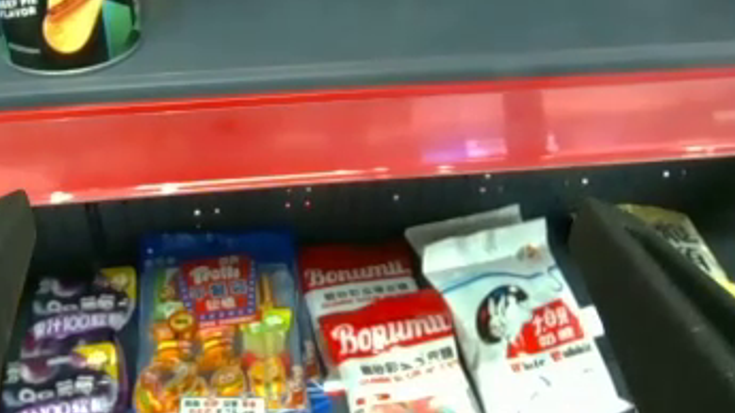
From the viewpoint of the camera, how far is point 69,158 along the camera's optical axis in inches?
10.90

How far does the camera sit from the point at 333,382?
2.142 feet

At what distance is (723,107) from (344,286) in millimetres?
448

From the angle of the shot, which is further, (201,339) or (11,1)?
(201,339)

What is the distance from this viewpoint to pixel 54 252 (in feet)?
2.328

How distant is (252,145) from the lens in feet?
0.964

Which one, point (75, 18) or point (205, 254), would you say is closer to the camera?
point (75, 18)

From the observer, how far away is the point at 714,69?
0.338 m

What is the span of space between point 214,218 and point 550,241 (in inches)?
15.07

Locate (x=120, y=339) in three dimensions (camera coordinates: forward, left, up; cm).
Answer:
(65.2, 24.0, -13.0)

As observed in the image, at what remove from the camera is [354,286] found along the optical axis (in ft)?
2.400

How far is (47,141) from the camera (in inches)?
10.74

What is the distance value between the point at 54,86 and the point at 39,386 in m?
0.435

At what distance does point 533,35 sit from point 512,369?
410 mm

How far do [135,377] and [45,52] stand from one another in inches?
16.93

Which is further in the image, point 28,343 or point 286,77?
point 28,343

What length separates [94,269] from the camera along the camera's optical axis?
0.712m

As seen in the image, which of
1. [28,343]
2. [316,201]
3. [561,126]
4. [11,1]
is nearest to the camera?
[11,1]

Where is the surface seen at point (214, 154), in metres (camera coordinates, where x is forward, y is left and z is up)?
(0.291, 0.065, 0.022)

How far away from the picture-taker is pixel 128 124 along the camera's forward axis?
27.8 centimetres

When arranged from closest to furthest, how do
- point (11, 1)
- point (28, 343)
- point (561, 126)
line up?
point (11, 1) → point (561, 126) → point (28, 343)

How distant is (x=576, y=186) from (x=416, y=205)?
19.1 cm

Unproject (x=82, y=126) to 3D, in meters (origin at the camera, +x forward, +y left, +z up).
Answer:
(0.274, 0.116, 0.033)
